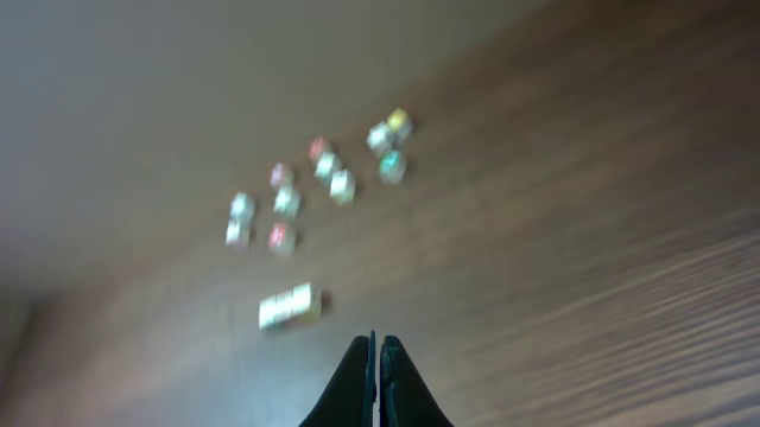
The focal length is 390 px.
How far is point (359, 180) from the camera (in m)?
0.67
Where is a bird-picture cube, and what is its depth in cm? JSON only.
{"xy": [289, 197], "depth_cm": 69.1}
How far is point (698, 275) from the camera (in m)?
0.38
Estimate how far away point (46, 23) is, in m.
0.55
